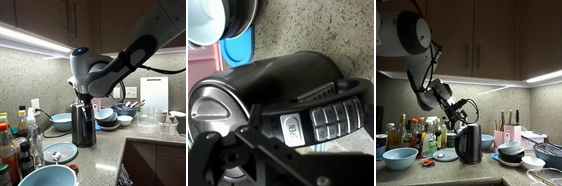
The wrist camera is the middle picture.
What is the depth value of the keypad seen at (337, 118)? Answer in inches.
6.8 inches
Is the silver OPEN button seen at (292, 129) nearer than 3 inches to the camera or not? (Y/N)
N
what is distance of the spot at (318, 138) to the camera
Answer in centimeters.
16.9 centimeters
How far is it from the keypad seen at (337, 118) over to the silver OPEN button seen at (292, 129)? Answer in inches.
1.7 inches
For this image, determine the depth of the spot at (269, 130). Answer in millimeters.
168 millimeters
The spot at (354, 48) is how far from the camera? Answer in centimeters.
33.7 centimeters
